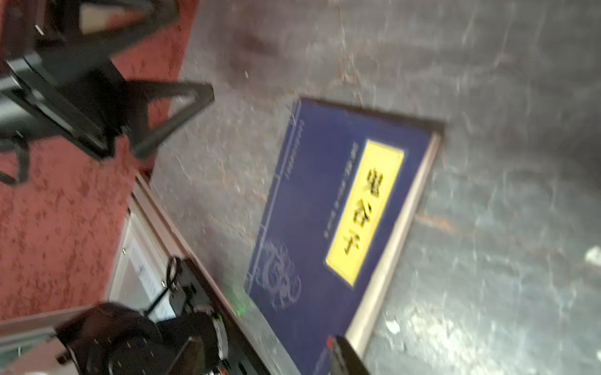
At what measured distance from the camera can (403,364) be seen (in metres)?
0.234

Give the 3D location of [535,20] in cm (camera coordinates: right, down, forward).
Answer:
(12.9, -8.8, 19.4)

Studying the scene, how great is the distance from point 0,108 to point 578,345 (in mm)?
346

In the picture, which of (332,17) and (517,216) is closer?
(517,216)

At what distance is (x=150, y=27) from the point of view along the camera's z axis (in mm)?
170

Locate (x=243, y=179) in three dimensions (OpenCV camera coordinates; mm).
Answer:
(-65, -8, 349)

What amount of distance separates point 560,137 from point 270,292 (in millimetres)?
233

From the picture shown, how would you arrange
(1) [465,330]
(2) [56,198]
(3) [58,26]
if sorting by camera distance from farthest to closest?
(2) [56,198]
(1) [465,330]
(3) [58,26]

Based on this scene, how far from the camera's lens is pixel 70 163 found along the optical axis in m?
0.454

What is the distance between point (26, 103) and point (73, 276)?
1.654 feet

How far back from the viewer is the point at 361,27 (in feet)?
0.862

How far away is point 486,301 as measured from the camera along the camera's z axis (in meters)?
0.204

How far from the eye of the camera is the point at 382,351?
0.797 feet

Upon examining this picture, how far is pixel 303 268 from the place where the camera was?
0.902 feet

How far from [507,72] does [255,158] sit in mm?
219

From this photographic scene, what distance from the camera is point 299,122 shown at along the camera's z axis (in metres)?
0.291

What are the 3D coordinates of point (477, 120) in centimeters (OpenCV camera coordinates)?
(10.6, -3.9, 21.0)

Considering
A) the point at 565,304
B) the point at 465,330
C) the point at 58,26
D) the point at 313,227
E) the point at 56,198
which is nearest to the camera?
the point at 58,26

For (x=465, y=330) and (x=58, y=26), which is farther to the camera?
(x=465, y=330)

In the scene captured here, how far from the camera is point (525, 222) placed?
0.636 feet

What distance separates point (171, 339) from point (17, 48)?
24.4cm

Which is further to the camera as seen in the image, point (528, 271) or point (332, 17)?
point (332, 17)

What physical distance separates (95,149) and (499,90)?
275 millimetres
